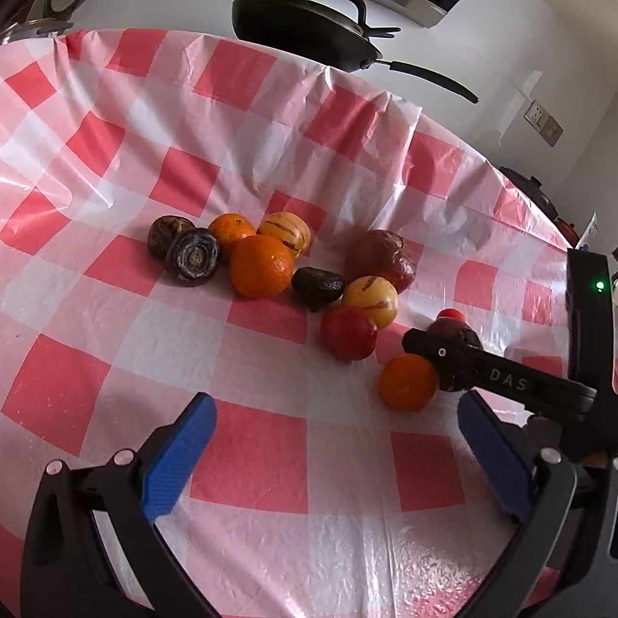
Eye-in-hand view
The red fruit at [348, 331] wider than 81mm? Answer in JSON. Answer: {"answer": false}
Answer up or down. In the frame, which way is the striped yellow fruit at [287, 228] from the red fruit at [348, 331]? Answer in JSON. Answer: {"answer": "up"}
